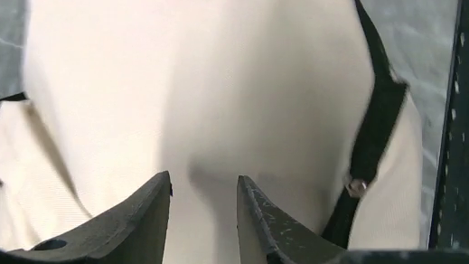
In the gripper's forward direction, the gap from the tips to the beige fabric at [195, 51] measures 1.9 in.
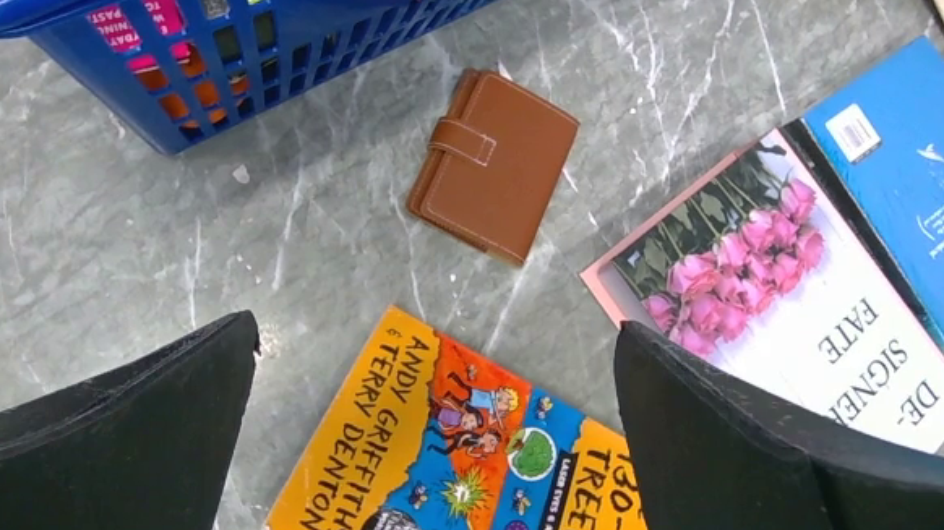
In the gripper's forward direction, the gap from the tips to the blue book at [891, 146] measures 10.6 in.
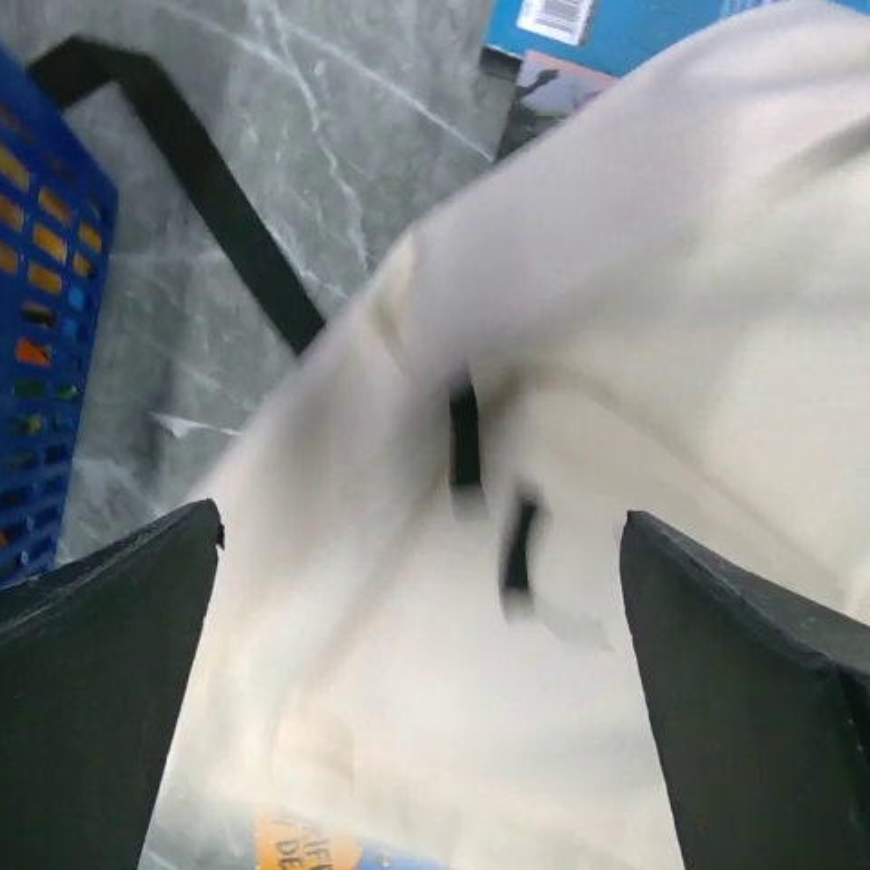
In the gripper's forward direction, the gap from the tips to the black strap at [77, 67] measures 11.9 in.
